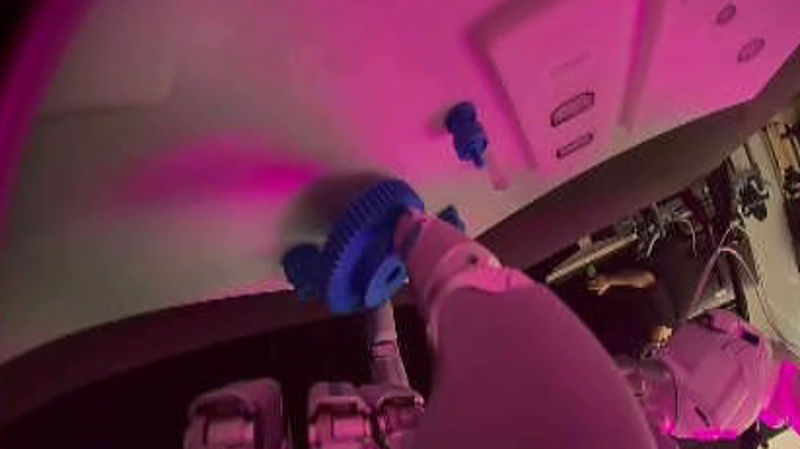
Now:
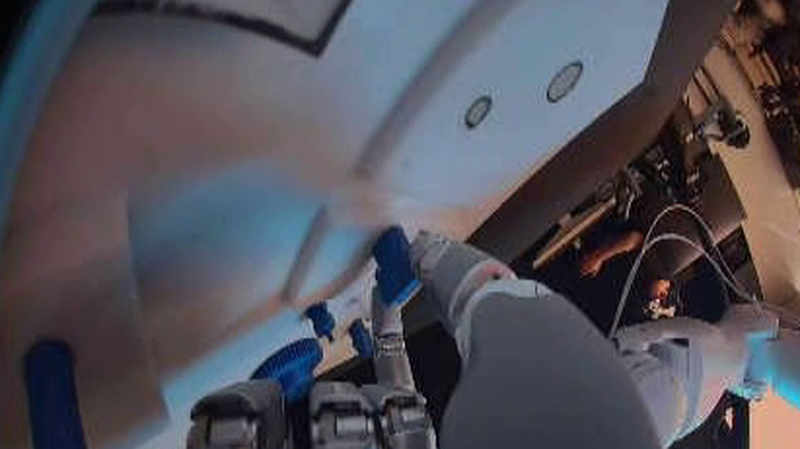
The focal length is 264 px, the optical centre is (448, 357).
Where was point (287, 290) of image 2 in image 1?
[485, 27]
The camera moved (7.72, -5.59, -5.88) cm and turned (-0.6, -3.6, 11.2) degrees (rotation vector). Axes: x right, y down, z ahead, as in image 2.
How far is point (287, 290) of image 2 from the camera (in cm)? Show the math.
Match in image 1: (485, 27)
Lens distortion: too large to triangulate
Estimated depth: about 11.3 cm
